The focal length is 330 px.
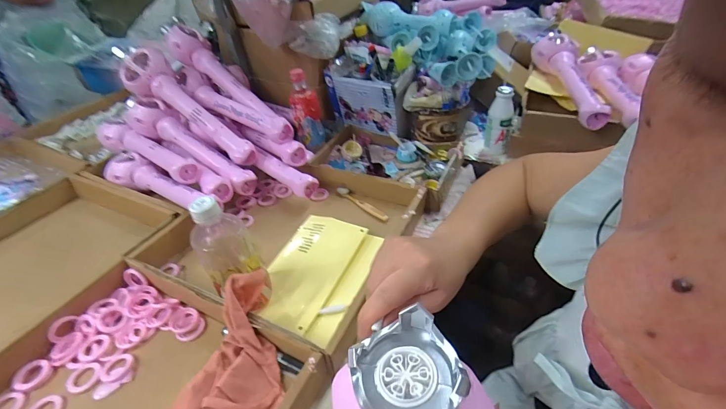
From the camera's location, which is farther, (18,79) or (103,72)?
(18,79)

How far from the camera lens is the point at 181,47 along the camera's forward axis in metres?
0.721

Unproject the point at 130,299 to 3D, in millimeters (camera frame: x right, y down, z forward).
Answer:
(-345, 141, 489)

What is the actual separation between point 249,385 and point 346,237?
0.850 feet

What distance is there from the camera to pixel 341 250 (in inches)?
21.42

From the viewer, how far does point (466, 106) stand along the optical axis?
713 mm

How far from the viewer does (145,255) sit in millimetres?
530

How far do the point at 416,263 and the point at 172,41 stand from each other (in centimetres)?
76.6

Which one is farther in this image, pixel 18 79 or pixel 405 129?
pixel 18 79

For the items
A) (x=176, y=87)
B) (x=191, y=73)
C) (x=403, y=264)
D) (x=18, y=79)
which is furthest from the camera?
(x=18, y=79)

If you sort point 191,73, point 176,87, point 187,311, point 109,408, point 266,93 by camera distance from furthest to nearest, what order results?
1. point 266,93
2. point 191,73
3. point 176,87
4. point 187,311
5. point 109,408

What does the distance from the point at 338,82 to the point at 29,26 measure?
1.720m

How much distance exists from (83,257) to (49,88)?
1.348m

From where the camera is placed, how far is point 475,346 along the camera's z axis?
3.612ft

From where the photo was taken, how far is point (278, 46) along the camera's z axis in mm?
715

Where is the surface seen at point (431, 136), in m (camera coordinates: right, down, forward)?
(0.154, -0.152, 0.736)

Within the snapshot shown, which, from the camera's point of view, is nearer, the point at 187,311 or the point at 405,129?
the point at 187,311

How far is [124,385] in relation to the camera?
40.6cm

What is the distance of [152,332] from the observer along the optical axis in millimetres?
459

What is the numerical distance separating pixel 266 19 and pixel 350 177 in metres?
0.349

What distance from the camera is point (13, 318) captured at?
49.6 cm

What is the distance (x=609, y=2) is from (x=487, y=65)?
2.459 feet

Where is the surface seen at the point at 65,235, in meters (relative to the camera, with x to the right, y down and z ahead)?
(-0.584, 0.061, 0.646)
